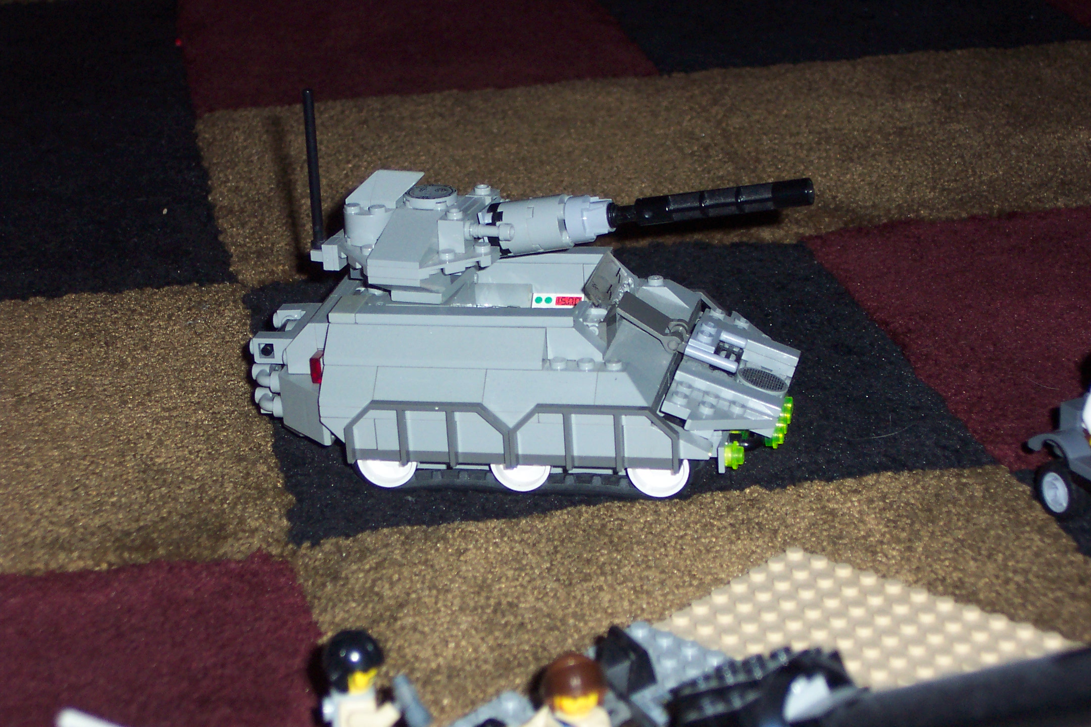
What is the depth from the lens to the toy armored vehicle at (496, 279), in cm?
79.4
